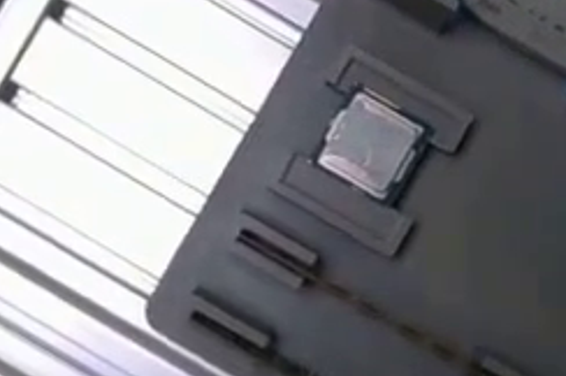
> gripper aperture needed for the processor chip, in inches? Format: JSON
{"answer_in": 1.3}
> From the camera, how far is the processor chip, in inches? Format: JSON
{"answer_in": 14.0}
